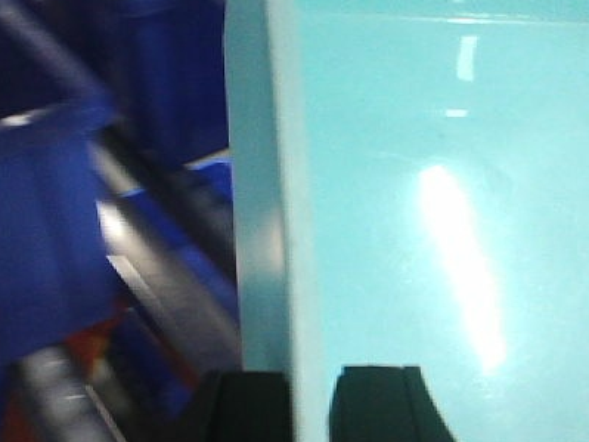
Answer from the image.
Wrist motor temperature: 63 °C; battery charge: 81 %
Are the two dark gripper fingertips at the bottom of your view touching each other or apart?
They are apart, with a gap between them.
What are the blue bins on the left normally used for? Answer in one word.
Storage
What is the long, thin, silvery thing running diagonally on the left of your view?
It looks like a metal rail, though it's blurry.
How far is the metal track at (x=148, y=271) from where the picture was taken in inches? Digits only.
22.7
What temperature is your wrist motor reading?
The wrist motor is reading 63 °C.
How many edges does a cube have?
A cube has 12 edges.
